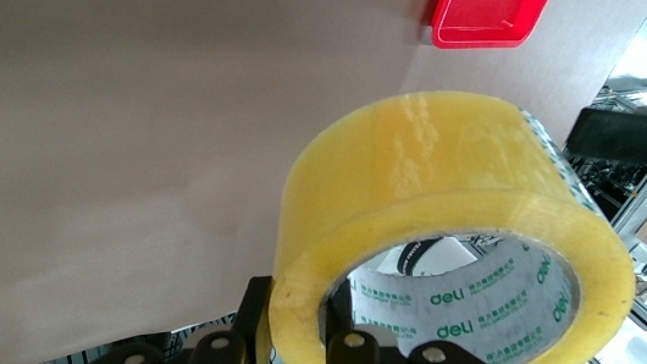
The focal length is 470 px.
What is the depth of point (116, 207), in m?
0.621
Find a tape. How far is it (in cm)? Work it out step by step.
Pixel: (414, 167)
Edges: (278, 238), (620, 242)
Size in pixels = sqrt((620 - 278)^2 + (242 - 238)^2) = 342 px
Actual size ≈ 9.3 cm
Depth = focal length * actual size / size in pixels = 470 * 9.3 / 342 = 12.8 cm
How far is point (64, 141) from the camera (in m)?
0.531
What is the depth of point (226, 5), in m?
0.550
